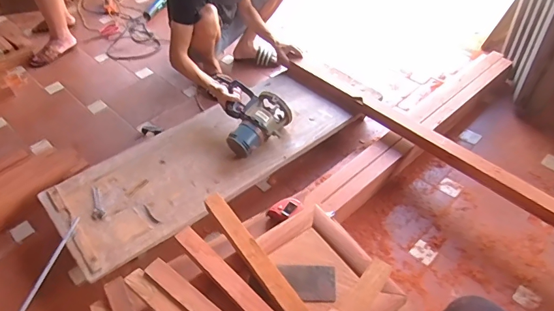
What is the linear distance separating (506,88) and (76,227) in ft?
6.193

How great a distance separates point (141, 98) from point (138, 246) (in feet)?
3.229

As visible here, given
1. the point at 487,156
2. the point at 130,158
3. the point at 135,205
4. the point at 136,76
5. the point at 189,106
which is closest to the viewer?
the point at 135,205

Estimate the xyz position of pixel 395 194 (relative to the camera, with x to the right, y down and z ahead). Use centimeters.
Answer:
(43.6, 14.5, 152.4)

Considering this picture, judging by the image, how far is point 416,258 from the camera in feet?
4.361

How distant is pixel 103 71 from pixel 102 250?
4.033 ft

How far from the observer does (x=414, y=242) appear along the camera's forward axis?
1.375m

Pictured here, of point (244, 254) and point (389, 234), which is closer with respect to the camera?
point (244, 254)

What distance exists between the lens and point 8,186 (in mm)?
1509

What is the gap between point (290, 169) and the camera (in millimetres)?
1596

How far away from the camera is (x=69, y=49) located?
2.301m

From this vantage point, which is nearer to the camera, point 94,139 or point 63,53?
point 94,139

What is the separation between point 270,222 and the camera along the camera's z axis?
83.6 cm

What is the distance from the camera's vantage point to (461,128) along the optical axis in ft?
6.203

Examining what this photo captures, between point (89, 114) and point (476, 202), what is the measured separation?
1690 mm

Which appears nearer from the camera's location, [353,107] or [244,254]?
[244,254]

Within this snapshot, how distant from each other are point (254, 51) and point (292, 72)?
1.354 feet

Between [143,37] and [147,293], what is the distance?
2041mm

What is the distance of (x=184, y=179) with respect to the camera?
4.746ft

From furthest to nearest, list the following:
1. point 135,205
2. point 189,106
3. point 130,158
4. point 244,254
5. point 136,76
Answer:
1. point 136,76
2. point 189,106
3. point 130,158
4. point 135,205
5. point 244,254

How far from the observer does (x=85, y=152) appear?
1.766m

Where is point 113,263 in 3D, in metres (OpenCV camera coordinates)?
(-0.477, 0.315, 1.207)

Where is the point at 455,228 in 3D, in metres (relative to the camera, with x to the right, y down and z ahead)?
(0.606, 0.249, 1.404)
